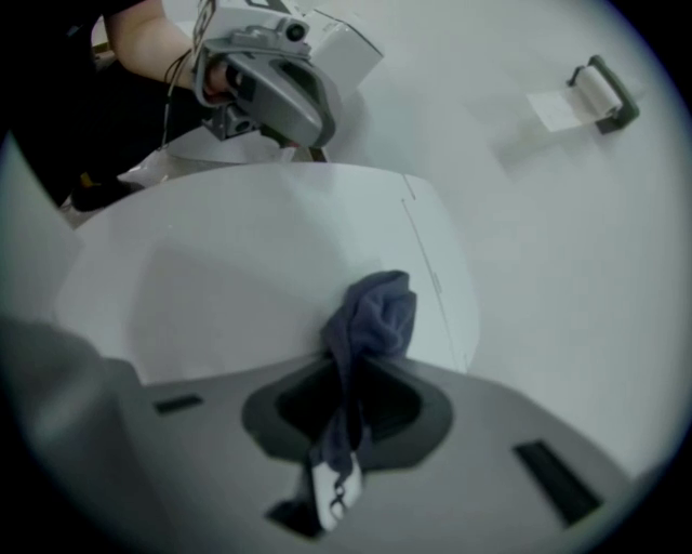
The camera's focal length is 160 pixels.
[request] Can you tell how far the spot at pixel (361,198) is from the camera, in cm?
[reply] Roughly 16.3 cm
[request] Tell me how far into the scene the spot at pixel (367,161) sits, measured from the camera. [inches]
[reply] Roughly 22.9 in
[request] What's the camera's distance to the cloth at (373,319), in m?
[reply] Roughly 0.111 m
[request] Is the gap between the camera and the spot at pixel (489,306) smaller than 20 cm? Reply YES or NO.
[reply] NO
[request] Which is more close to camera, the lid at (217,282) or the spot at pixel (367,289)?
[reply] The lid at (217,282)
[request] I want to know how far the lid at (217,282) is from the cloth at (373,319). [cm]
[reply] Roughly 10.0 cm
